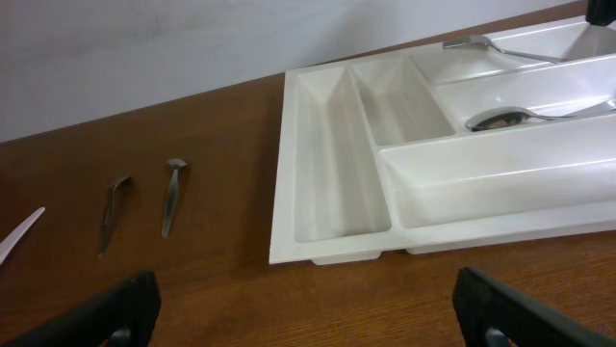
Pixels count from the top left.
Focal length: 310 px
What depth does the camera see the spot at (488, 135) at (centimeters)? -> roughly 28 cm
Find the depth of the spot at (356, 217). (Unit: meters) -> roughly 0.30 m
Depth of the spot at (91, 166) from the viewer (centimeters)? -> roughly 46 cm
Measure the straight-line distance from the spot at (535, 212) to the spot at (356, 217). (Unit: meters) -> roughly 0.14 m
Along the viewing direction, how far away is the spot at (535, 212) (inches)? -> roughly 8 in
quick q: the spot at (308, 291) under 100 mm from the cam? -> no
